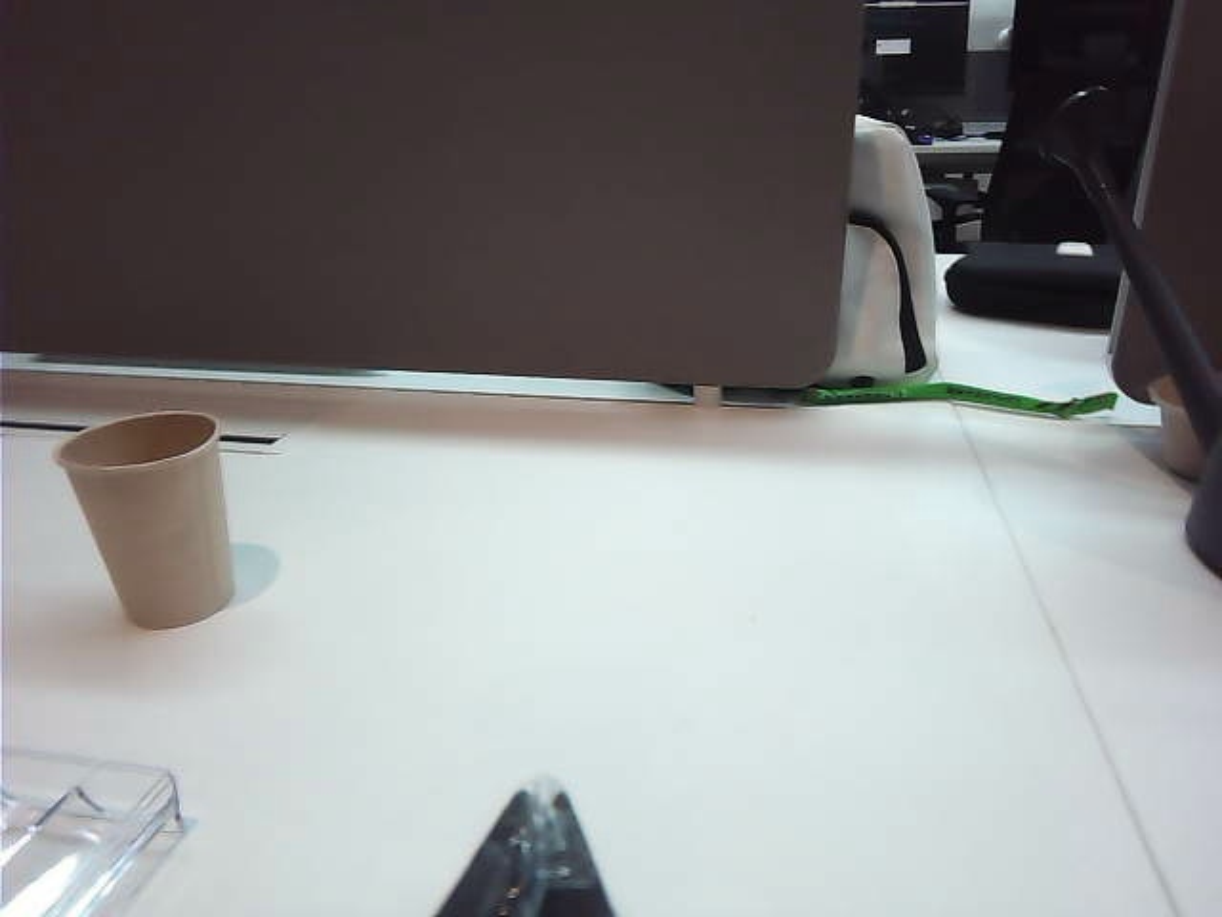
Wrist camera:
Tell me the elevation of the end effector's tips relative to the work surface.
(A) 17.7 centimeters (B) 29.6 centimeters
A

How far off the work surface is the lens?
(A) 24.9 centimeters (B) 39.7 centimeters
A

